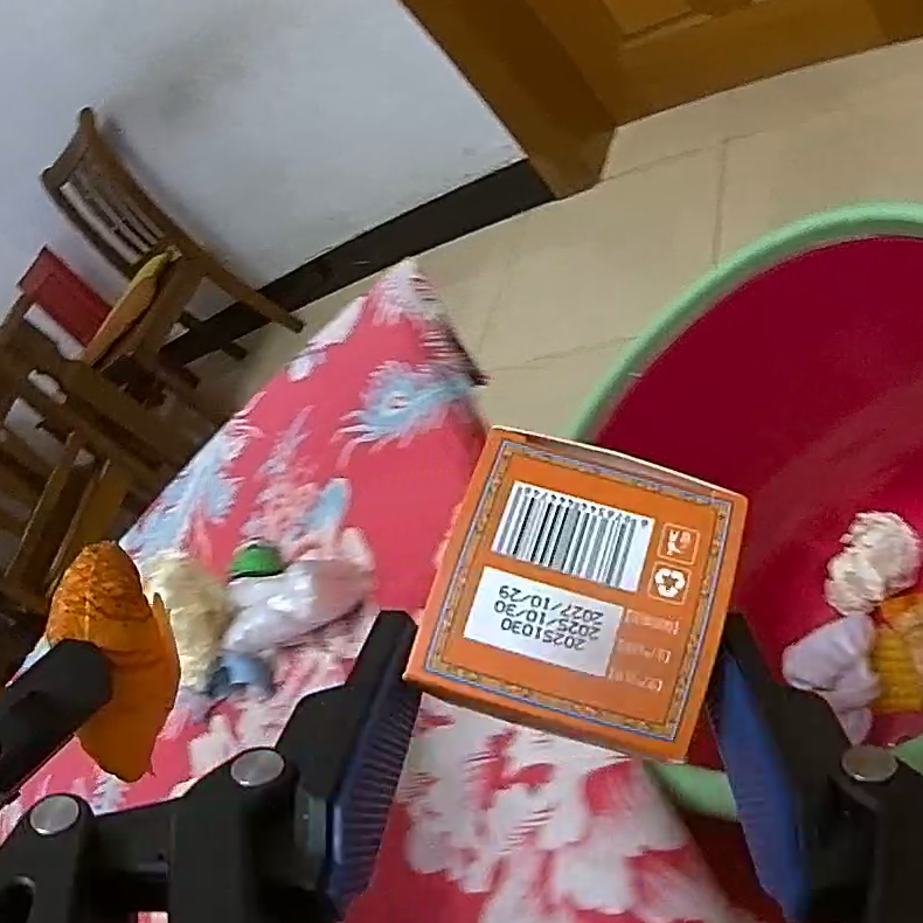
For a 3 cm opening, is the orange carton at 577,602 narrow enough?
no
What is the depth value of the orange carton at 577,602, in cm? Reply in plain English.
It's about 10.5 cm away.
